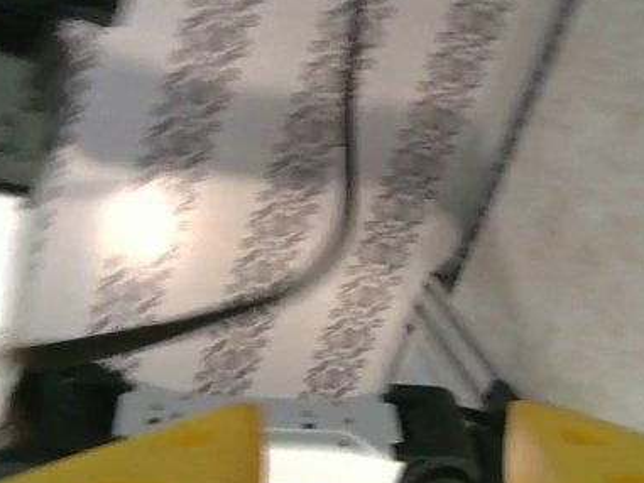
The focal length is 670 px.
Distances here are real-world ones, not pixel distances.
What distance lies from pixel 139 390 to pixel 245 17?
15.51 inches

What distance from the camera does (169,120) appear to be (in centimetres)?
71.1

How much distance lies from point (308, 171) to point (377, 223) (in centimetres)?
10.9

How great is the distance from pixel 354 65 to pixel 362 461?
1.405 ft

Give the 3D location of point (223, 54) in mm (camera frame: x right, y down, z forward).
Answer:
(-102, -196, 694)

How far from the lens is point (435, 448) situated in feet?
1.60

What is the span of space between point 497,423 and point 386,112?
0.37 m

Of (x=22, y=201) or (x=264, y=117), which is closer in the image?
(x=22, y=201)

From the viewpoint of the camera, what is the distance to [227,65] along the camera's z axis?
0.70m

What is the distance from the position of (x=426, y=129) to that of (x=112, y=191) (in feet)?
1.17

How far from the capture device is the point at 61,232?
734mm

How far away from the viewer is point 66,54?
0.31 metres

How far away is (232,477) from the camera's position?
78 millimetres

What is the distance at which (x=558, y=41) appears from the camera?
0.69 meters

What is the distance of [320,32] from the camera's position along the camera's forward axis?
704 mm

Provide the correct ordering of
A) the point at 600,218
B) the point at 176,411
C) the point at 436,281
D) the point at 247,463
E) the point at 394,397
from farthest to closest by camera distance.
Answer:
the point at 436,281 > the point at 600,218 > the point at 394,397 > the point at 176,411 > the point at 247,463

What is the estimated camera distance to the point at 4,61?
10.88 inches

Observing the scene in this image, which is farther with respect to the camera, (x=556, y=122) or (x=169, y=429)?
(x=556, y=122)

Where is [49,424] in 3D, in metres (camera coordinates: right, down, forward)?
(-0.167, 0.112, 0.437)

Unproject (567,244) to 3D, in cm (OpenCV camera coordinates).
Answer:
(22.5, 0.3, 59.5)

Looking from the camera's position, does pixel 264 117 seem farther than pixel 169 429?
Yes

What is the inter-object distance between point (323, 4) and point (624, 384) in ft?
1.54

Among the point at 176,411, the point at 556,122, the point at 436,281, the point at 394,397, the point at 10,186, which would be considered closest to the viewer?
the point at 10,186
